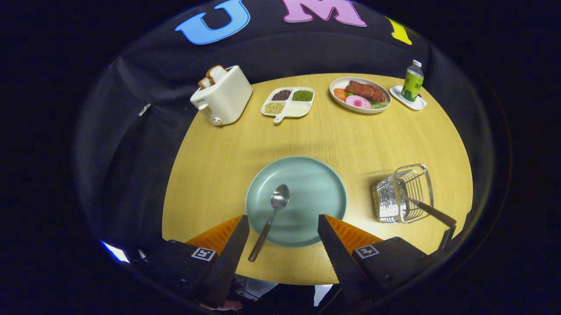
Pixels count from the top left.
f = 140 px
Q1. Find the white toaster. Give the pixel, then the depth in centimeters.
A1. (223, 97), 35.6 cm

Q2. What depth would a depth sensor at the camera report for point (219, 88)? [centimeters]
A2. Approximately 32.9 cm.

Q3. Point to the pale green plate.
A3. (315, 183)

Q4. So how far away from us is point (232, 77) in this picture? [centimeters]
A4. Approximately 37.4 cm.

